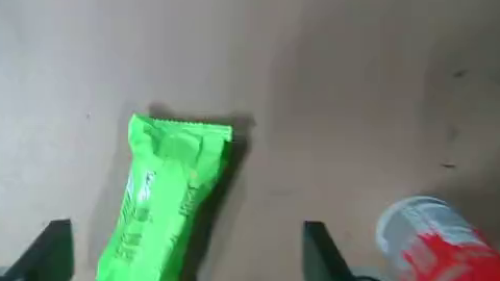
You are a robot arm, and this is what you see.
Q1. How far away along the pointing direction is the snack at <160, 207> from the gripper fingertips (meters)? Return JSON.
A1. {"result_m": 0.062}

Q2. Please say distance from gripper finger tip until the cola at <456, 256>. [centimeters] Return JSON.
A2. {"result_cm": 13.2}

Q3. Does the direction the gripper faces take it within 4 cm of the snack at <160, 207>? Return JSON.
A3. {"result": true}

